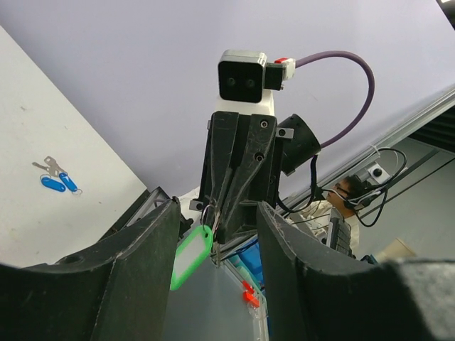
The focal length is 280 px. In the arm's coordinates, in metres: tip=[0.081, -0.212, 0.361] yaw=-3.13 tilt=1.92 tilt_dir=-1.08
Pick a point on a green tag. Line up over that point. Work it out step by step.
Green tag: pixel (192, 252)
Spot straight below the gripper: below the picture
Error right in the picture ≈ 0.017 m
Error up in the picture ≈ 0.008 m
Picture right, in the arm's axes = (cos(yaw), sin(yaw)) = (cos(-3.13), sin(-3.13)) = (-1.000, -0.012)
Picture up, in the arm's axes = (-sin(yaw), cos(yaw)) = (0.012, -1.000)
Move = error right × picture right + error up × picture up = 0.017 × (-1.000, -0.012) + 0.008 × (0.012, -1.000) = (-0.017, -0.008) m
Goal = tip + move = (0.081, -0.212) + (-0.017, -0.008) = (0.064, -0.220) m
Distance to move = √((-0.017)² + (-0.008)²) = 0.019 m
Lined up before the move (within 0.02 m)? 0.019 < 0.02, so yes
